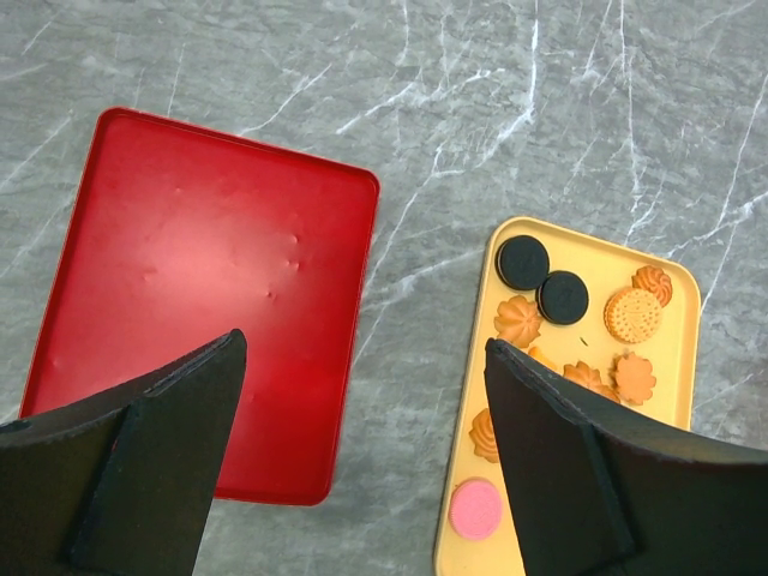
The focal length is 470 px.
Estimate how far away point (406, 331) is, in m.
0.37
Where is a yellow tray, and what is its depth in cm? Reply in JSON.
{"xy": [606, 264], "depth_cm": 41.9}
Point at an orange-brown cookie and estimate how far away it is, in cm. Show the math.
Location: (633, 311)
Edge pixels: (604, 315), (660, 315)
Size in the image = 660 - 604 = 56 px
Actual size: about 4.9 cm
Distance from the camera = focal length * actual size / size in the image = 470 * 4.9 / 56 = 41.1 cm
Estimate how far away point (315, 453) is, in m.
0.34
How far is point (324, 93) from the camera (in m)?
0.37
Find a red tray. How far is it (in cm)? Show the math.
Location: (207, 233)
Edge pixels: (57, 272), (351, 348)
Size in the image = sqrt((351 - 57)^2 + (348 - 272)^2) = 304 px
Actual size: about 20.3 cm
Distance from the camera = focal length * actual size / size in the image = 470 * 20.3 / 304 = 31.4 cm
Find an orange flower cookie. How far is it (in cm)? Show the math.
Location: (519, 321)
Edge pixels: (498, 311), (538, 331)
Size in the image = sqrt((538 - 498)^2 + (331 - 311)^2) = 45 px
Actual size: about 3.7 cm
Distance from the camera = focal length * actual size / size in the image = 470 * 3.7 / 45 = 38.6 cm
